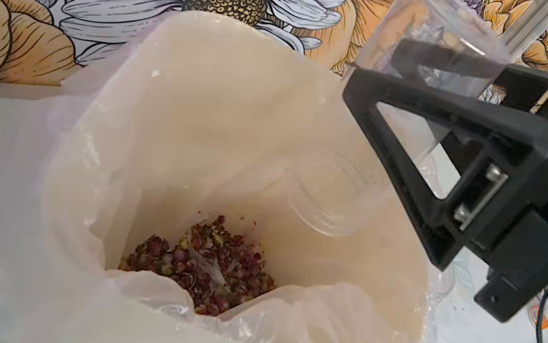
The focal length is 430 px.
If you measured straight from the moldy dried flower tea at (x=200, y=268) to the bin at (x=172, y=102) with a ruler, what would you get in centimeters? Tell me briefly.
Looks like 17.7 centimeters.
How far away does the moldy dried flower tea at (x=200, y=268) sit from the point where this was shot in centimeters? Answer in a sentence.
It's about 44.7 centimeters away.
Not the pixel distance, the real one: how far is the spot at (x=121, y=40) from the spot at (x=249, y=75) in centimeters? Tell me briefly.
Estimated: 28.1 centimeters.
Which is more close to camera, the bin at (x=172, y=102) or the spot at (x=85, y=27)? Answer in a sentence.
It's the bin at (x=172, y=102).
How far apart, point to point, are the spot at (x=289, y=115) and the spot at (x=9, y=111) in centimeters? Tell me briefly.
About 32.8 centimeters, straight-line.
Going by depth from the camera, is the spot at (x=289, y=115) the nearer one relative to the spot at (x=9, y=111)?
yes
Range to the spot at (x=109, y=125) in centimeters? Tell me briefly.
Close to 24.4 centimeters.
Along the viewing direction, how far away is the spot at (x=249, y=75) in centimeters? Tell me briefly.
Roughly 33.9 centimeters from the viewpoint.
